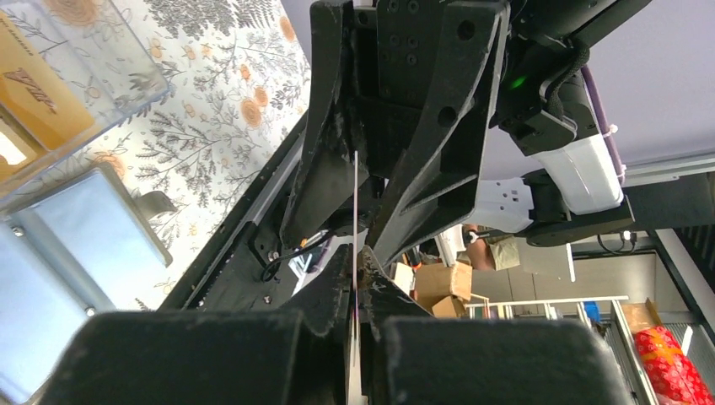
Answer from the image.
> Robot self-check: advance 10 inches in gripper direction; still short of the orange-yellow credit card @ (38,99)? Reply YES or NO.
NO.
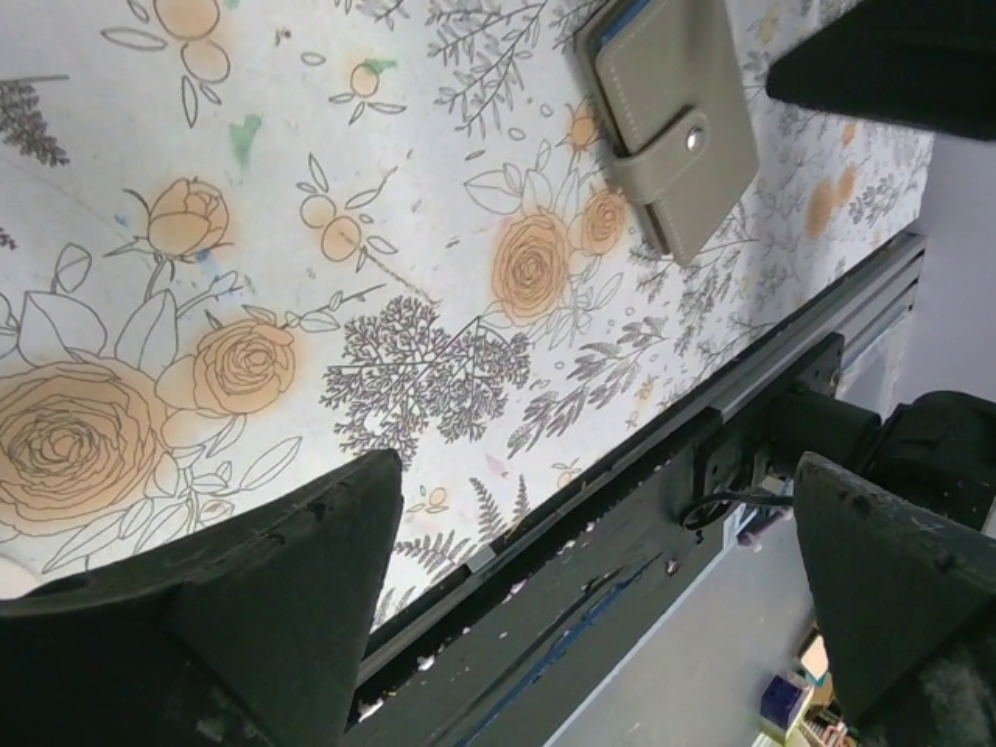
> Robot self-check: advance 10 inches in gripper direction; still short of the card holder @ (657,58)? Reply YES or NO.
NO.
